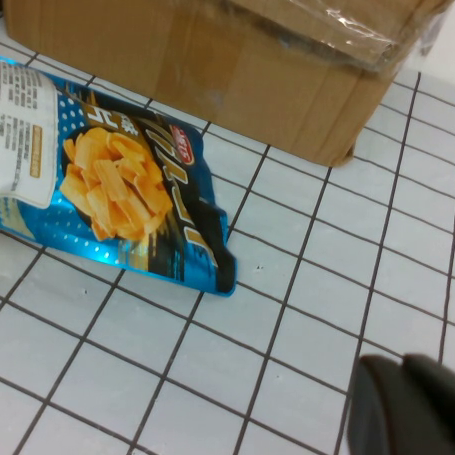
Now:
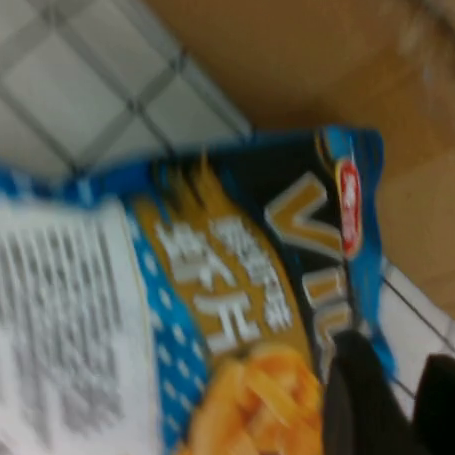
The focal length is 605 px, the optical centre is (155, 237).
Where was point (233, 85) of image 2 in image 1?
[125, 78]
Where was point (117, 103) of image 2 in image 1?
hidden
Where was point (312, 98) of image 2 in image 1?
[164, 61]
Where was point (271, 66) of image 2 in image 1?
[135, 54]
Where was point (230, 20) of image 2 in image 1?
[103, 39]
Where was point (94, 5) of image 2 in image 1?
[29, 65]
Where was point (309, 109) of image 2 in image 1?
[167, 69]
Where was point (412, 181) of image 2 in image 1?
[241, 82]
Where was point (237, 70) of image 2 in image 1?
[122, 67]
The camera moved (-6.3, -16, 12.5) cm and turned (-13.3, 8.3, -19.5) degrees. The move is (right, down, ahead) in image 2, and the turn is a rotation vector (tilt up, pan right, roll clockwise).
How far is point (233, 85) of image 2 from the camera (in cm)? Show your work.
Same point in image 1: (125, 78)
Lens distortion: small
Without the rotation = (125, 78) rotated by (13.3, -8.3, 19.5) degrees = (117, -102)
Parallax in y = -102 − 85 = -187 px
Pixels from centre = -102 − 237 = -339 px
Depth = (focal length × move down − pixels from centre × move ahead) ÷ parallax = (605 × (-16) − (-339) × 12.5) ÷ (-187) = (-9680 − (-4237.5)) ÷ (-187) = -5442.5 ÷ (-187) = 29.1 cm
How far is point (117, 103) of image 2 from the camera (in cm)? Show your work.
Same point in image 1: hidden, so can't triangulate
Depth ≈ 26.8 cm
